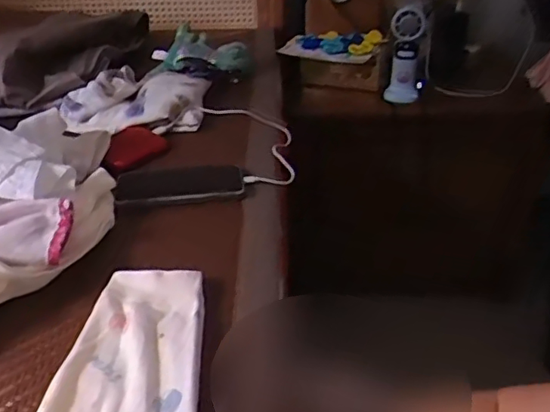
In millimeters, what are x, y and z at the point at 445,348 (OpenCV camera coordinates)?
(405, 339, 1351)

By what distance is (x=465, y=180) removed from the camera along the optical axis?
3.796ft

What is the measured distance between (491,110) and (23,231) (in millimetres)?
844

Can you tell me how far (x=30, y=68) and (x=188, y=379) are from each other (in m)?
0.69

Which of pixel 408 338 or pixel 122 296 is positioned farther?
pixel 408 338

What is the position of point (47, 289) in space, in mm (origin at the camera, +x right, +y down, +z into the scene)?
(-228, 84, 565)

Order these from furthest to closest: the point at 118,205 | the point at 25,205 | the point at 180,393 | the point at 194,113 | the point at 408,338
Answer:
1. the point at 408,338
2. the point at 194,113
3. the point at 118,205
4. the point at 25,205
5. the point at 180,393

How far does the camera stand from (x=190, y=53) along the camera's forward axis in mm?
999

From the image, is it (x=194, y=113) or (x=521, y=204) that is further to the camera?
(x=521, y=204)

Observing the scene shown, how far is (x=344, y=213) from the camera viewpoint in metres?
1.21

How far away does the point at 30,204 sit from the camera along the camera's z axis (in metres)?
0.57

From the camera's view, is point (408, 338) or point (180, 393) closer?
point (180, 393)

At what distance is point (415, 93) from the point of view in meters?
1.04

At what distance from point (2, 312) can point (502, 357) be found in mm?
1177

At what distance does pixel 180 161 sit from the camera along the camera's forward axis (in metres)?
0.86

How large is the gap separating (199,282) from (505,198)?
2.814 ft

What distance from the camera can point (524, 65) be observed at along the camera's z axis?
1114mm

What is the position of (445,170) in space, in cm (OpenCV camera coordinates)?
(34.3, -7.2, 113.9)

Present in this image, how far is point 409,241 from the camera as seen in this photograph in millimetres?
1250

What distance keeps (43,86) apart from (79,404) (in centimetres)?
65.7

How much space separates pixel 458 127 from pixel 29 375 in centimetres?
86.1

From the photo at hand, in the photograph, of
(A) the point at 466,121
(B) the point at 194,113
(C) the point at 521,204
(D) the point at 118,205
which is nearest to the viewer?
(D) the point at 118,205

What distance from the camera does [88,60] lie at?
40.91 inches
